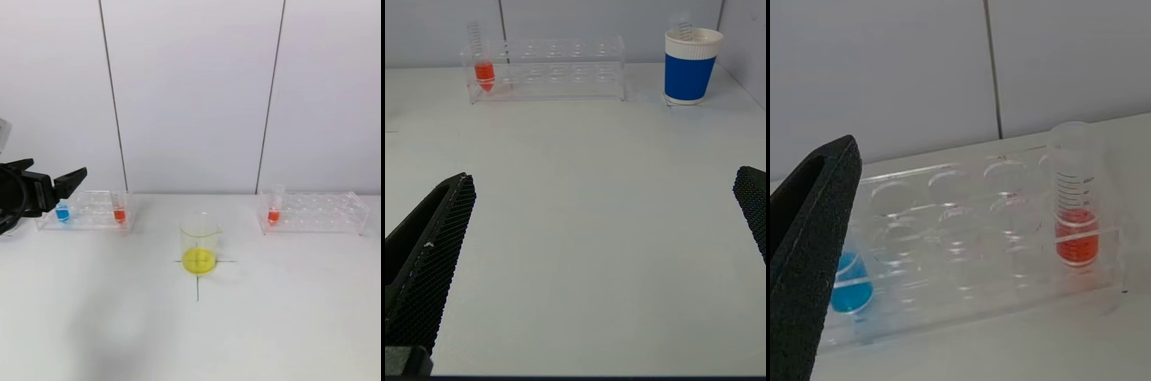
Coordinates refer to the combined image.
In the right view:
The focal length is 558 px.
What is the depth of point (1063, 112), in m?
0.51
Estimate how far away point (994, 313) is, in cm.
38.7
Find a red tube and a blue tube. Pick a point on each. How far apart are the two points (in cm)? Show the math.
Red tube: at (1076, 207), depth: about 32.2 cm
Blue tube: at (850, 285), depth: about 35.6 cm
Offset in the image plane: about 15.2 cm
Depth offset = 35.6 - 32.2 = 3.4 cm
Distance = sqrt(offset in the image plane^2 + depth offset^2) = sqrt(15.2^2 + 3.4^2) = 15.6 cm
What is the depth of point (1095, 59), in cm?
48.2
